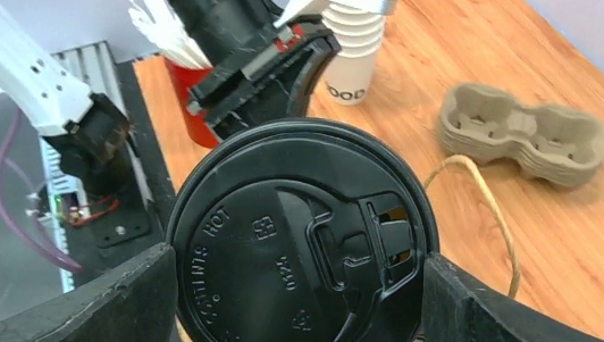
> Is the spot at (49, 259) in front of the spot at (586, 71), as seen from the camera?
Yes.
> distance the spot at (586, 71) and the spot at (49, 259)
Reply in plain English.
Looks like 0.857 metres.
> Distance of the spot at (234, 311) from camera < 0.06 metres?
No.
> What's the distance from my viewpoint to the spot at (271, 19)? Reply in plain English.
That's 0.329 metres.
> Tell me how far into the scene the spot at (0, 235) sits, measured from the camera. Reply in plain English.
About 0.652 metres.
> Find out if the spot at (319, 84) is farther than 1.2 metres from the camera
No.
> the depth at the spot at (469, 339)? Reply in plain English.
Roughly 0.094 metres from the viewpoint.
